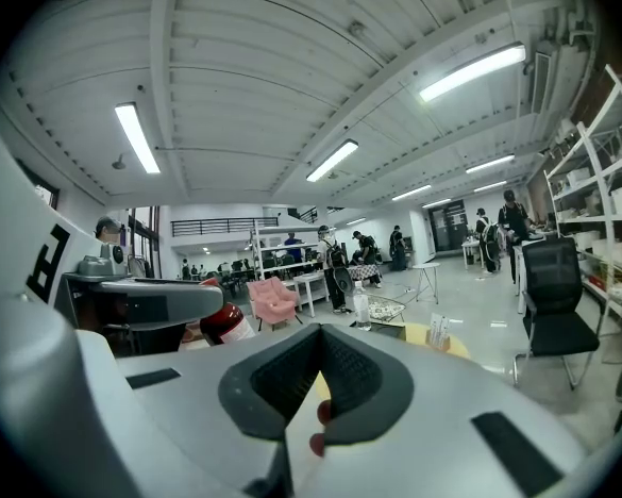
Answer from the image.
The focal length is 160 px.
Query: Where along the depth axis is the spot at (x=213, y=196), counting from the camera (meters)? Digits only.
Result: 3.370
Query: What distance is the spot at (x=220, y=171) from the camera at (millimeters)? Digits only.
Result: 2724
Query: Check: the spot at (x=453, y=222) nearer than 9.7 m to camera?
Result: yes
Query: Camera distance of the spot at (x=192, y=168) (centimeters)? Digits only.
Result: 237.9
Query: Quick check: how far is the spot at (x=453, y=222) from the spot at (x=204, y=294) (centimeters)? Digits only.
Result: 689.0
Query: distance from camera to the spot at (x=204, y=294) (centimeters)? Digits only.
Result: 11.2
